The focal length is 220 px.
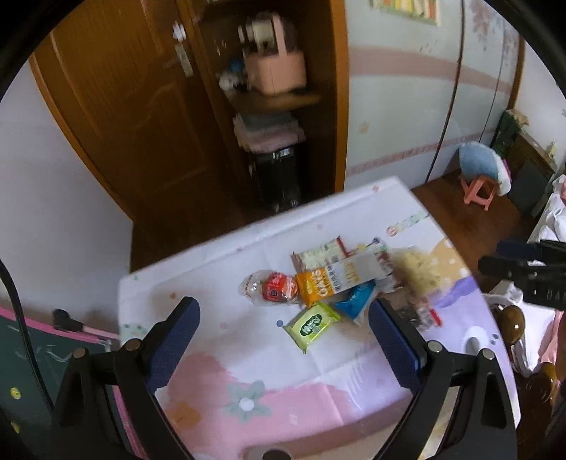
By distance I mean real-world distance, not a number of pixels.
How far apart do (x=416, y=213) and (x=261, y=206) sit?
1.04 meters

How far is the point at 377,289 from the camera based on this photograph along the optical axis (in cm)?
29.6

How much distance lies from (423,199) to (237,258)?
4.433 feet

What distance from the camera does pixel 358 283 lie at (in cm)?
28.5

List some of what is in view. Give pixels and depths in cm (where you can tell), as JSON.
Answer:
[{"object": "pastel cloth", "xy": [230, 247], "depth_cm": 38.9}, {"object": "blue cushion", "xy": [479, 160]}, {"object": "open wooden door", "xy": [141, 124], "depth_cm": 89.2}, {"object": "blue packet", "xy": [355, 299], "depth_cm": 28.6}, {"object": "pink box", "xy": [276, 71], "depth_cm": 58.3}, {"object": "green packet", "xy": [311, 325], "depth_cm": 28.4}]

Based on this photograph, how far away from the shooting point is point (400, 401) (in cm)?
21.0

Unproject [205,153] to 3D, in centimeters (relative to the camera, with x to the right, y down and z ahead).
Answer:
(-47.6, -54.6, 123.5)

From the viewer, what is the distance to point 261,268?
359 millimetres

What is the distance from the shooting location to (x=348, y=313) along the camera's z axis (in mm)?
282

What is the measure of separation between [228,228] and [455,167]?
1.75 metres

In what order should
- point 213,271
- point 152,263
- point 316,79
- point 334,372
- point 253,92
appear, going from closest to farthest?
point 334,372 → point 213,271 → point 316,79 → point 253,92 → point 152,263

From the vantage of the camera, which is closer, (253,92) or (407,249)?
(407,249)

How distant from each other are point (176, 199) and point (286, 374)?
1.46 m

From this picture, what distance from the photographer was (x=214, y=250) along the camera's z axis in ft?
1.28

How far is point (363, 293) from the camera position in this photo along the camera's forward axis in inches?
11.40

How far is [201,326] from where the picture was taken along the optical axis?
0.32 m

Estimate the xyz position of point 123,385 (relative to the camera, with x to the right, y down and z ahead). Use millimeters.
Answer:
(-51, 47, 45)

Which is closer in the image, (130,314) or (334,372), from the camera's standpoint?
(334,372)
